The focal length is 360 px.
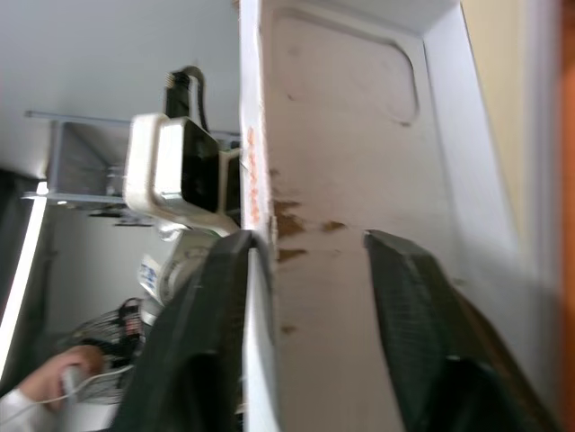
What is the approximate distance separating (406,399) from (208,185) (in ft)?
0.472

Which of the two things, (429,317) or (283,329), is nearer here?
(429,317)

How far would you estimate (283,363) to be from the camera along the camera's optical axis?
89 millimetres

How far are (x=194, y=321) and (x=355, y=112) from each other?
9.4cm

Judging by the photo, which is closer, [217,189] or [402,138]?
[402,138]

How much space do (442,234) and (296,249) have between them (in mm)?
55

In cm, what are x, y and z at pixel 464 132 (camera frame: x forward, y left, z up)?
(12.7, -6.5, 3.0)

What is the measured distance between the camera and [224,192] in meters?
0.205

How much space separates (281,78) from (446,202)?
0.238 feet

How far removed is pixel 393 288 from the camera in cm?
7.9

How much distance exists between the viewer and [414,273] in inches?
2.84

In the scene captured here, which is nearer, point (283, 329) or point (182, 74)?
point (283, 329)

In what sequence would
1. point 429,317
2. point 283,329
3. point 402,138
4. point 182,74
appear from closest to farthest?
point 429,317 → point 283,329 → point 402,138 → point 182,74

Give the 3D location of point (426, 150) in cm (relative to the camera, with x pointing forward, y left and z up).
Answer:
(13.0, -5.3, 2.4)

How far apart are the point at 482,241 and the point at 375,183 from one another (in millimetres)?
39

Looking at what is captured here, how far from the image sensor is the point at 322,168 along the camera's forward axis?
0.116 m

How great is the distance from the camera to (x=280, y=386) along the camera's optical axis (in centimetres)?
8.7

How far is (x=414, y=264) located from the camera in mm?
74

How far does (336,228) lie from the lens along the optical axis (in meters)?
0.112

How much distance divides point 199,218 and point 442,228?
0.407ft

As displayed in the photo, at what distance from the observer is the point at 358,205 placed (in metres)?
0.117

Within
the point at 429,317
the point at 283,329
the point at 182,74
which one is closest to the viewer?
the point at 429,317

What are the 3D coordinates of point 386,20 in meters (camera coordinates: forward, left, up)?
(0.140, -0.042, 0.078)
